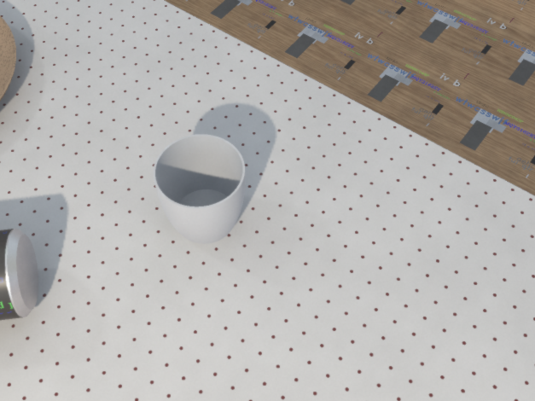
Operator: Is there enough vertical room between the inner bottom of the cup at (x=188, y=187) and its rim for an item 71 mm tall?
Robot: no
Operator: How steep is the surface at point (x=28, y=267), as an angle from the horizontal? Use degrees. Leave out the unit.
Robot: 90
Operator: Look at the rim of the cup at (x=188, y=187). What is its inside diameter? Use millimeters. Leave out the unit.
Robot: 53
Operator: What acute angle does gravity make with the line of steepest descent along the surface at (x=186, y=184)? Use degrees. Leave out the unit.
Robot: 14
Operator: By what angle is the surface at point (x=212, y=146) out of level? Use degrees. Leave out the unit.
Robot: 89
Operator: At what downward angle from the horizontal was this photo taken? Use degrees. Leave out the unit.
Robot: 56
